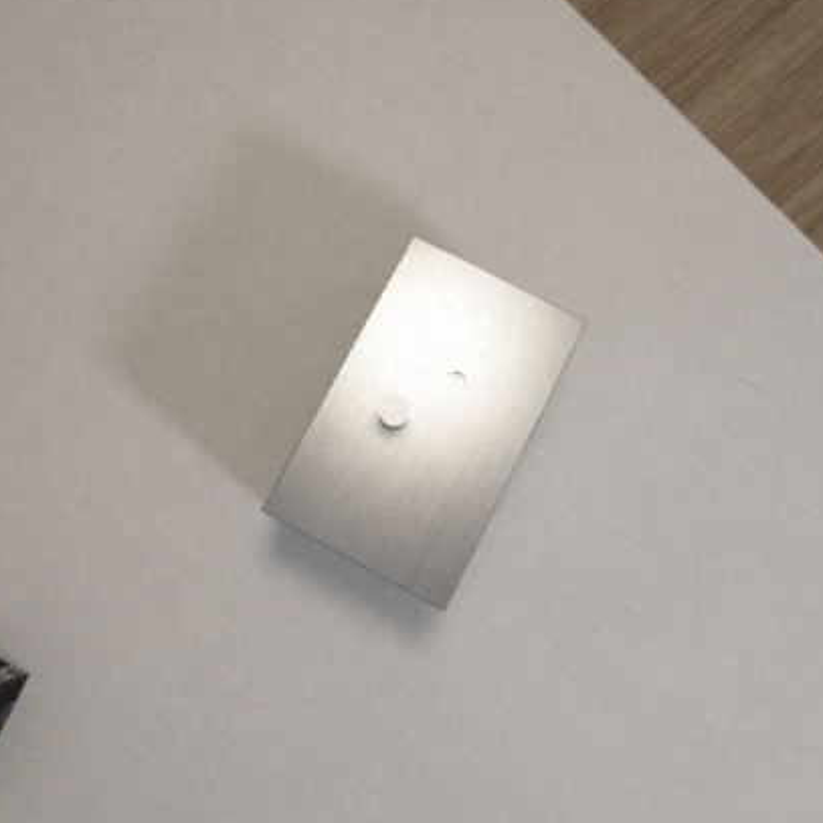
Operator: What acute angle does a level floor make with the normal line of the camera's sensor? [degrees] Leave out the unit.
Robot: 80
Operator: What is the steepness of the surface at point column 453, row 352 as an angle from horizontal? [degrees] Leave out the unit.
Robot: 0
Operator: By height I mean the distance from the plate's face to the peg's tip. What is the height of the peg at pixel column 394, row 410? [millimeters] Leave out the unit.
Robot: 10
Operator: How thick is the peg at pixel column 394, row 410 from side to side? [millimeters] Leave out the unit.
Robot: 12
